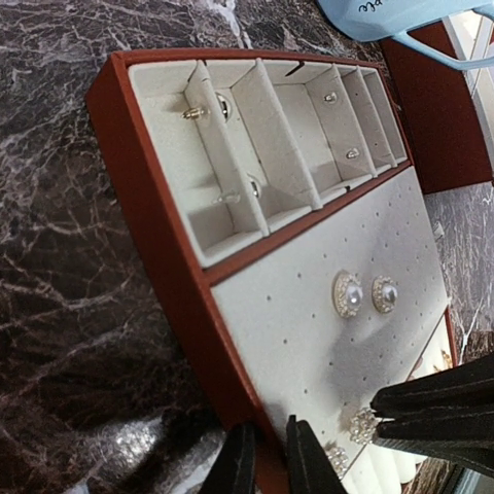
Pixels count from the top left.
To center the blue mug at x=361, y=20 on the tool axis, the gripper moves 55 mm to the right and 140 mm up.
The distance from the camera to the blue mug is 174 mm.
